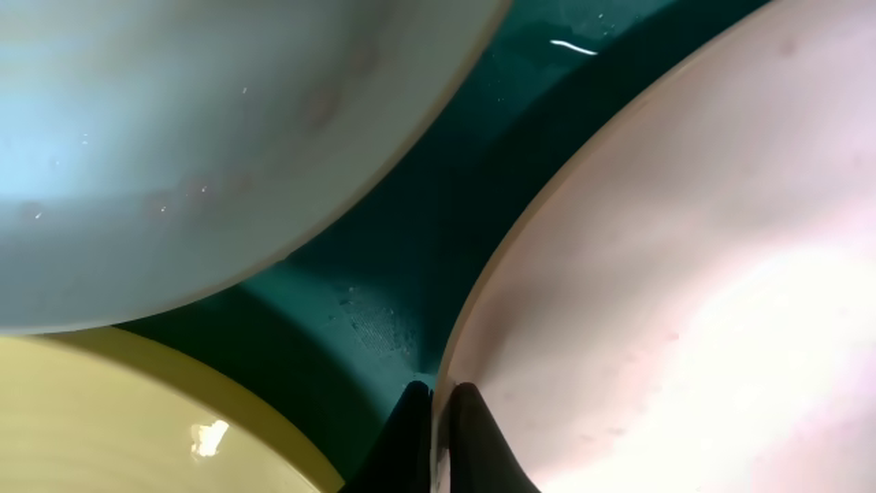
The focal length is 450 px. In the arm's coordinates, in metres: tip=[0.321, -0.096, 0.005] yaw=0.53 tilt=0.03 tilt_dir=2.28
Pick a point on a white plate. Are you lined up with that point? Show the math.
White plate: pixel (661, 344)
Spot straight below the gripper: (435, 373)
Gap right in the picture ≈ 0.050 m
Gap up in the picture ≈ 0.010 m
Picture right, in the arm's axes = (cos(yaw), sin(yaw)) = (cos(0.53), sin(0.53)) = (0.863, 0.506)
Picture up, in the arm's axes = (-sin(yaw), cos(yaw)) = (-0.506, 0.863)
Move = gap right · picture right + gap up · picture up = 0.050 · (0.863, 0.506) + 0.010 · (-0.506, 0.863) = (0.038, 0.034) m
New position = tip + move = (0.321, -0.096) + (0.038, 0.034) = (0.359, -0.062) m
Length of the move = √(0.038² + 0.034²) = 0.051 m
Lined up (within 0.02 m)? 0.051 ≥ 0.02, so no
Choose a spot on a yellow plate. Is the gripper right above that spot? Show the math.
Yellow plate: pixel (126, 419)
Spot straight below the gripper: (435, 373)
Gap right in the picture ≈ -0.072 m
Gap up in the picture ≈ -0.010 m
Picture right, in the arm's axes = (cos(yaw), sin(yaw)) = (cos(0.53), sin(0.53)) = (0.863, 0.506)
Picture up, in the arm's axes = (-sin(yaw), cos(yaw)) = (-0.506, 0.863)
Move = gap right · picture right + gap up · picture up = -0.072 · (0.863, 0.506) + (-0.010) · (-0.506, 0.863) = (-0.057, -0.045) m
New position = tip + move = (0.321, -0.096) + (-0.057, -0.045) = (0.264, -0.141) m
Length of the move = √((-0.057)² + (-0.045)²) = 0.073 m
Lined up (within 0.02 m)? 0.073 ≥ 0.02, so no
